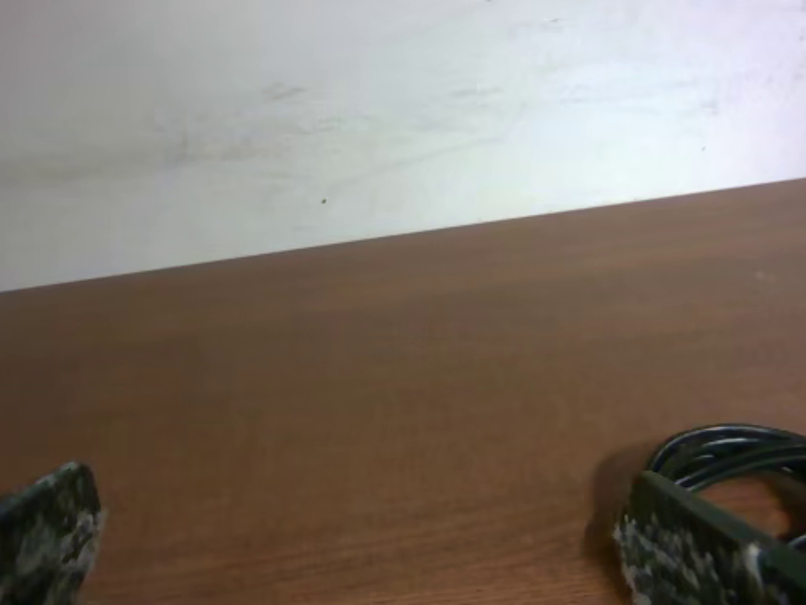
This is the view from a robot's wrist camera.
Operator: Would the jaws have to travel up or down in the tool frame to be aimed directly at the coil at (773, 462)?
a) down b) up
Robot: a) down
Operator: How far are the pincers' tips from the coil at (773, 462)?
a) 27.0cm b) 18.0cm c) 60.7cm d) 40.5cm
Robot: a) 27.0cm
